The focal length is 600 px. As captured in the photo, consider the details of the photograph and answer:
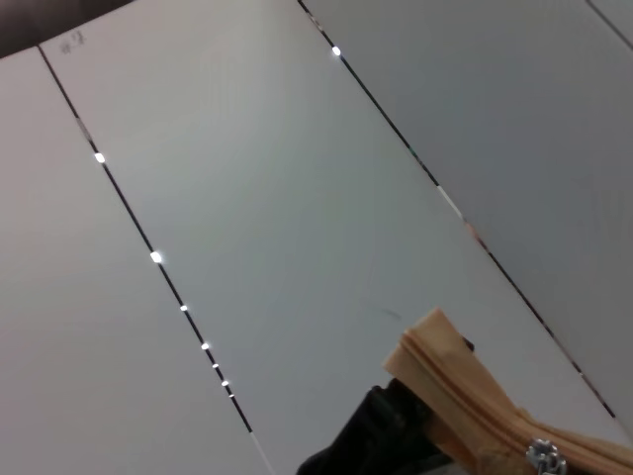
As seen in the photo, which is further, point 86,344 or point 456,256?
point 456,256

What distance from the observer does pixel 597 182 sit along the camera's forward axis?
0.626 m

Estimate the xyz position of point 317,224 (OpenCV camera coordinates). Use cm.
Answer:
(-0.8, -2.2, 89.0)

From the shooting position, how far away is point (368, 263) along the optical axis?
0.874 meters

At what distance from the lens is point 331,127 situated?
95.4 centimetres

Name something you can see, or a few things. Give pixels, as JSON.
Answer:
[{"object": "slider", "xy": [544, 458]}]

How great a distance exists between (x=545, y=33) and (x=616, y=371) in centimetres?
44.3

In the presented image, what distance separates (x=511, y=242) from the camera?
0.828 metres

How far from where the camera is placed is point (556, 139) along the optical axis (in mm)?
646

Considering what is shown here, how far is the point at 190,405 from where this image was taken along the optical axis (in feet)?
2.542

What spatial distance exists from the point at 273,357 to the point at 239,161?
12.00 inches

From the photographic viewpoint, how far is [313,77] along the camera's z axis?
984 mm

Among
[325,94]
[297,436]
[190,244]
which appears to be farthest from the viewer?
[325,94]

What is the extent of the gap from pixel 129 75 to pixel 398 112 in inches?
16.79

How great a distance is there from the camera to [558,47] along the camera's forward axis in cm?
57.9

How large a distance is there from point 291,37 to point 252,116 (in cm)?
16.7

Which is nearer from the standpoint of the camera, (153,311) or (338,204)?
(153,311)

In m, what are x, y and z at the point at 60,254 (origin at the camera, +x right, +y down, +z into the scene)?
(-0.362, 0.022, 0.832)
